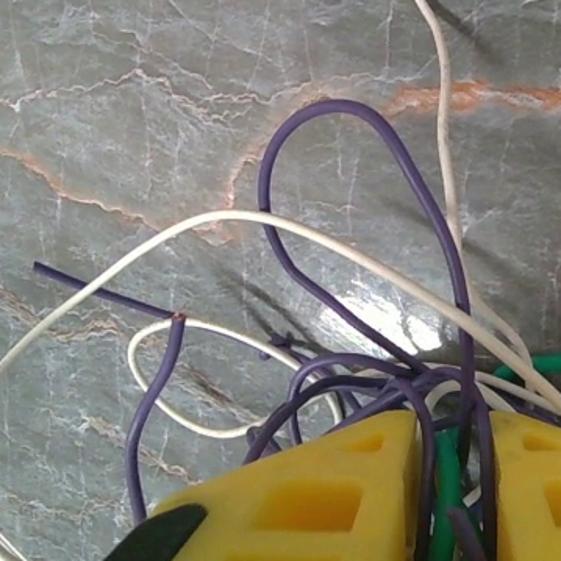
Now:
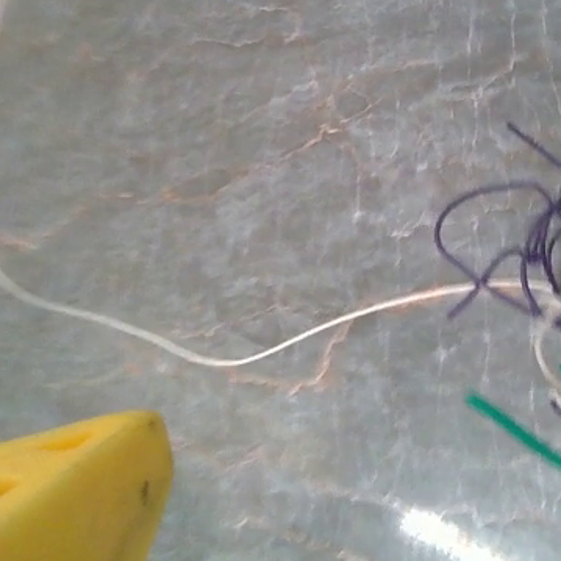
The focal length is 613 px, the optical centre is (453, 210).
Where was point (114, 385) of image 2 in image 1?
out of view
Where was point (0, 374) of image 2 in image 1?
out of view
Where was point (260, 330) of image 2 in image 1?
[107, 115]
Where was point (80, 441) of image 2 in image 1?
on the gripper
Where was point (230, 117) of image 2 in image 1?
out of view
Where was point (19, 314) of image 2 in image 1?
out of view
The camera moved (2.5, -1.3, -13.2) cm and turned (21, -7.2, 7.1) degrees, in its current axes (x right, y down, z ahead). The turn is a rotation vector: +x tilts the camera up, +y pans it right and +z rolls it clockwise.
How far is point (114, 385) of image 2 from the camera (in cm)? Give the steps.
In image 1: out of view, so can't triangulate
Estimated depth ~ 34.8 cm
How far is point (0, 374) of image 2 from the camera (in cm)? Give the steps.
In image 1: out of view, so can't triangulate
Estimated depth ~ 41.3 cm
